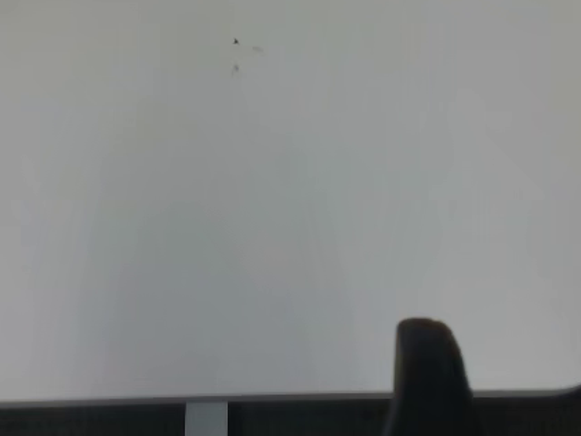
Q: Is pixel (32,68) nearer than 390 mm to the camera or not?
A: no
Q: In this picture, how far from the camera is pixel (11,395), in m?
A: 0.489 m
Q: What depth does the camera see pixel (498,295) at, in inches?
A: 19.8 in
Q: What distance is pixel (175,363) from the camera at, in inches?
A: 19.4 in
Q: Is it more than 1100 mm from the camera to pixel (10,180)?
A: no
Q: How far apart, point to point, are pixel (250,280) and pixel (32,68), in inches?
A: 8.5 in
